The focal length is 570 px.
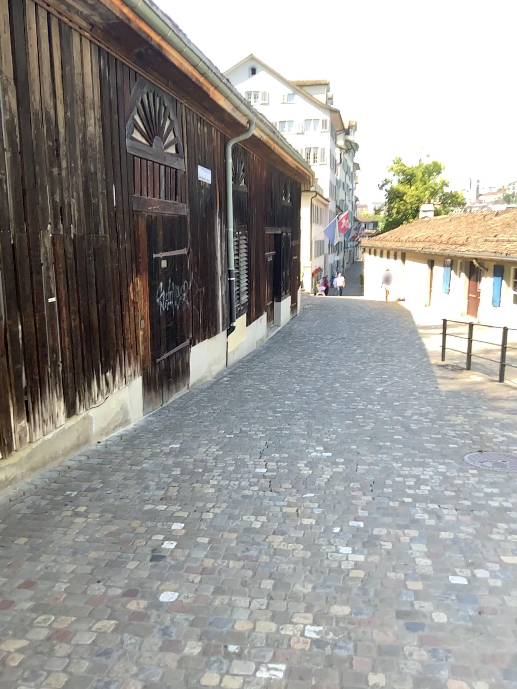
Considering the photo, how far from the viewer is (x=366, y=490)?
4.57 meters

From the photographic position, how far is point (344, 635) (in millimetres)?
2590

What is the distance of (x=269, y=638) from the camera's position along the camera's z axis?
258 cm

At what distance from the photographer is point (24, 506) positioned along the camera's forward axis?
13.8 ft

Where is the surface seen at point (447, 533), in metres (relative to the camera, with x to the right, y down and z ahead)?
(1.22, 1.24, 3.74)

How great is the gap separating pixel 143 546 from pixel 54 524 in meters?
0.74

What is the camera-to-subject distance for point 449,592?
117 inches

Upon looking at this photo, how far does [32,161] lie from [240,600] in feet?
12.4

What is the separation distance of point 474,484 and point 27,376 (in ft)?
12.4

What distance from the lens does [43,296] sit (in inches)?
192

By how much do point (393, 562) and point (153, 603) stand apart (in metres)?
1.38

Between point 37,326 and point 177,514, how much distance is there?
2014 millimetres

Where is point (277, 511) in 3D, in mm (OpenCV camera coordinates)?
(128, 1221, 4141)

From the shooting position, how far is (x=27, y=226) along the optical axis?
464 cm

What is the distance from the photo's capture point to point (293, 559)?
338 centimetres

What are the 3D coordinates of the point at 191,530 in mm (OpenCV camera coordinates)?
(-453, 1244, 3795)

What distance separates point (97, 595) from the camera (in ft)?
9.66
